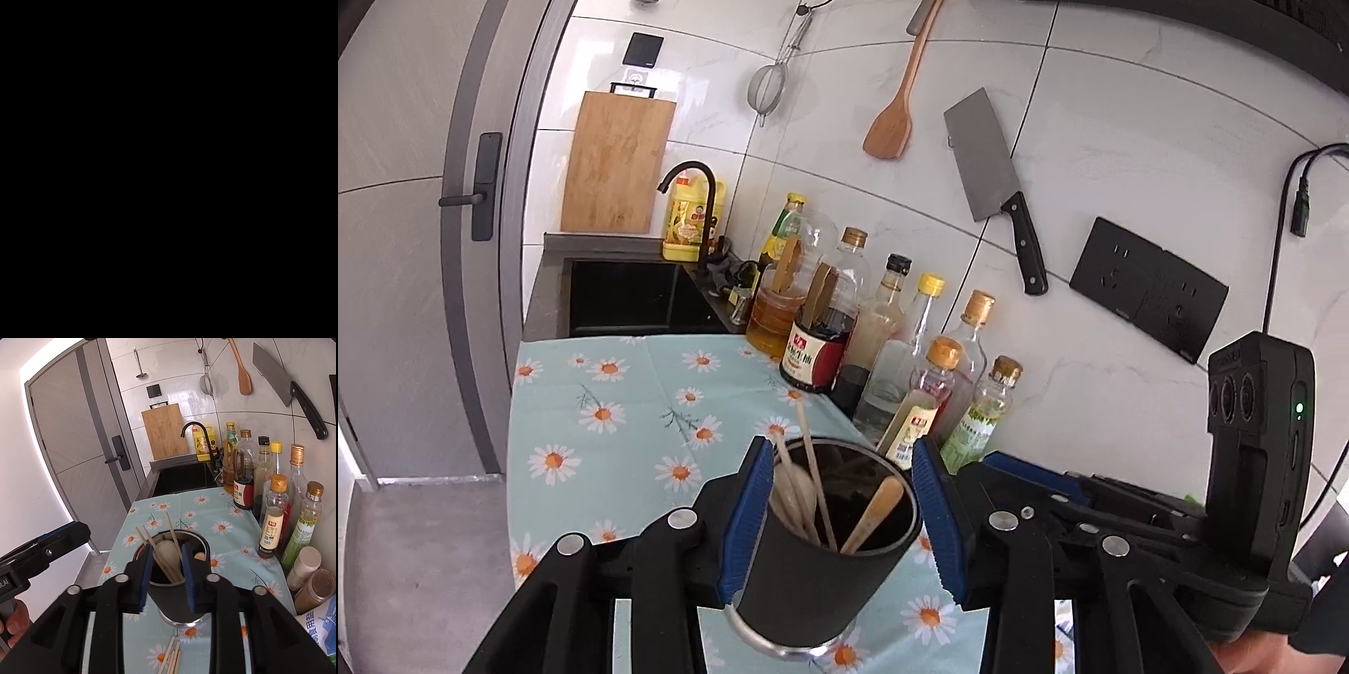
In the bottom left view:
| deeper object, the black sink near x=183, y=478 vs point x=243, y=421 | black sink near x=183, y=478 |
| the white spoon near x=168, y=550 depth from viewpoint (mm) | 246 |
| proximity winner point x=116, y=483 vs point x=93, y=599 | point x=93, y=599 |
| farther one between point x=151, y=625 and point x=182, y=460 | point x=182, y=460 |
